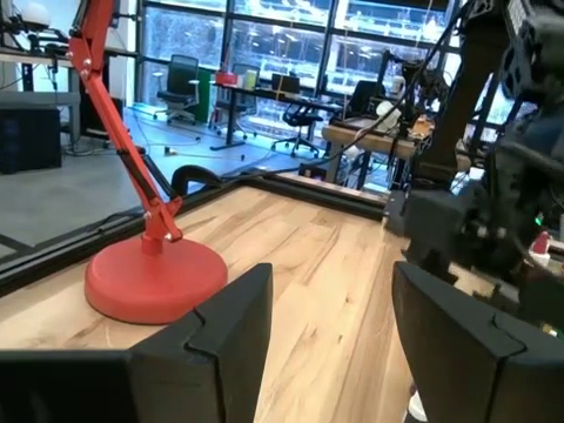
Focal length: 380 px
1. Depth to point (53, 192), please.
About 286.3 cm.
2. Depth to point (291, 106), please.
About 411.5 cm.
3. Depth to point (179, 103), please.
About 472.1 cm.
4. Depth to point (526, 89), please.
About 25.6 cm.
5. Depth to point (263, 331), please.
About 9.1 cm.
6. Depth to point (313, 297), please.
About 44.9 cm.
